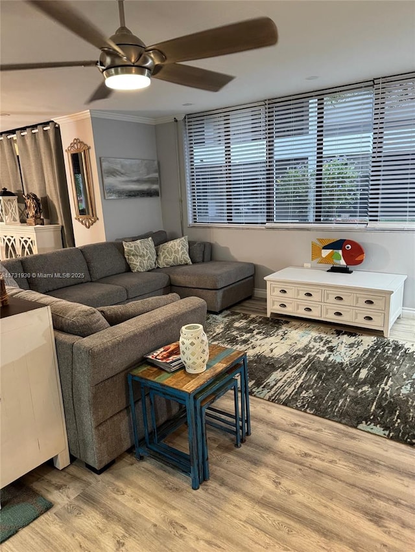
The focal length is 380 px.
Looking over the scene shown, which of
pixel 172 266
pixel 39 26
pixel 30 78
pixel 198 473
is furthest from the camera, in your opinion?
pixel 172 266

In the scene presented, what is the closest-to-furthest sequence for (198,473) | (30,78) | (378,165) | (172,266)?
(198,473) → (30,78) → (378,165) → (172,266)

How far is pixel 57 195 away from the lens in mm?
5480

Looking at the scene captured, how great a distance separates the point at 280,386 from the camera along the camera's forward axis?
9.18 ft

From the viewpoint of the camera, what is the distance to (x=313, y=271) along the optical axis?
4344 mm

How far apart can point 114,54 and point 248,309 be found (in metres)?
3.29

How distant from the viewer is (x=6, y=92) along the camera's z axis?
142 inches

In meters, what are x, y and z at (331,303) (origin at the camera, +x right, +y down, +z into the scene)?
(1.24, 0.28, 3.82)

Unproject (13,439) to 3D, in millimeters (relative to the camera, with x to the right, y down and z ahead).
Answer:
(-918, 778, 1800)

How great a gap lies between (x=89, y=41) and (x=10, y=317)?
1.38 metres

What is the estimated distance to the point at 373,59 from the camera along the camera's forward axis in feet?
10.5

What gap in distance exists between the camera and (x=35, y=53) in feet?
8.73

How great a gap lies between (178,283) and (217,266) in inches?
21.3

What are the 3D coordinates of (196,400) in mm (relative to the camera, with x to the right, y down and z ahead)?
(-53, 587, 1787)

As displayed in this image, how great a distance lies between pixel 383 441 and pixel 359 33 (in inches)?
105

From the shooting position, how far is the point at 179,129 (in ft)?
17.6

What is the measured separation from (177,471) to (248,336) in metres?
1.88

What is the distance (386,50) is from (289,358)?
2.60 meters

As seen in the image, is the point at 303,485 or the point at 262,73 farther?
the point at 262,73

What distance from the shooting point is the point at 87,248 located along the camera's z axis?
4.52 m

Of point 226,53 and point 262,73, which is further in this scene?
point 262,73

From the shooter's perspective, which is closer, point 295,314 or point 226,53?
point 226,53

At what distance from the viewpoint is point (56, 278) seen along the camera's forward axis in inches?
159
